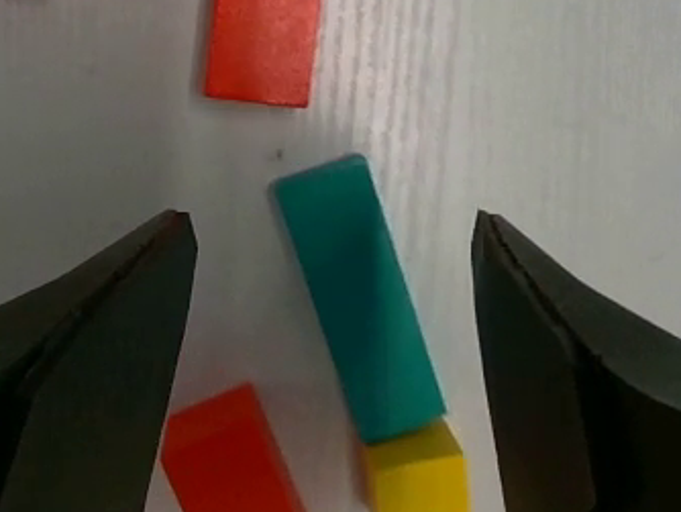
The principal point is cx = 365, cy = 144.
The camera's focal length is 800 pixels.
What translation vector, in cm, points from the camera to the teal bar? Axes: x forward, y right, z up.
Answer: (21.1, -0.2, -4.0)
